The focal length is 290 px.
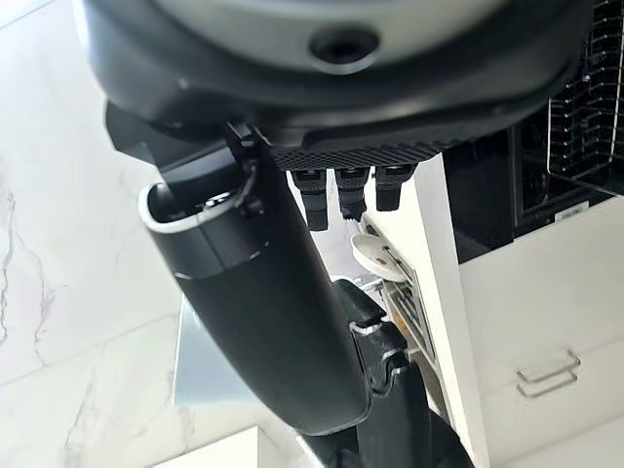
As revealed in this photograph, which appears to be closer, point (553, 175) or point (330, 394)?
point (330, 394)

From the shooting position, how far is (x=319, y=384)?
7.9 centimetres

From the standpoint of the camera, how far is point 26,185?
73.4cm

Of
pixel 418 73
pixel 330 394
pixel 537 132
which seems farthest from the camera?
pixel 537 132

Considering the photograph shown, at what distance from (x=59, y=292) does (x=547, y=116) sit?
1.177 meters

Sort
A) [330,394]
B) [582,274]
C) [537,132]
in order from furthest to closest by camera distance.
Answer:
[582,274]
[537,132]
[330,394]

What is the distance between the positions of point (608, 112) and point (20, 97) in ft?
3.622

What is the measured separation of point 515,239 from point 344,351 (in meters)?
0.502

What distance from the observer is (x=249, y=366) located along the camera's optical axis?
0.240 ft

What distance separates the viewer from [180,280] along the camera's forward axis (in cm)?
6.5

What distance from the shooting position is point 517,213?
0.447 m

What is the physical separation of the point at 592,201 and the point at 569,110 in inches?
6.29

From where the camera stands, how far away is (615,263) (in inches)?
20.62

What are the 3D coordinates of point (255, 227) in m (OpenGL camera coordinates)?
(-0.011, 0.003, -0.061)

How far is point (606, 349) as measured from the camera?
645 mm

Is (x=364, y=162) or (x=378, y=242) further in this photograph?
(x=378, y=242)

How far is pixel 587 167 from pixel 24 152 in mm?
1132

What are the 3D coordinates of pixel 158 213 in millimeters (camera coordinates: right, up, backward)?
(-32, 7, -62)

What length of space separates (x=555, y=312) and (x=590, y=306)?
0.262ft

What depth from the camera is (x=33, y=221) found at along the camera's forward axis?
76.8 cm

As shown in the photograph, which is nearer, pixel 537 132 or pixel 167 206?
pixel 167 206

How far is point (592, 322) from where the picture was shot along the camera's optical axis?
0.591 metres

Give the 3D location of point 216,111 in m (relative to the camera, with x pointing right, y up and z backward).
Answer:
(-0.016, 0.023, -0.051)
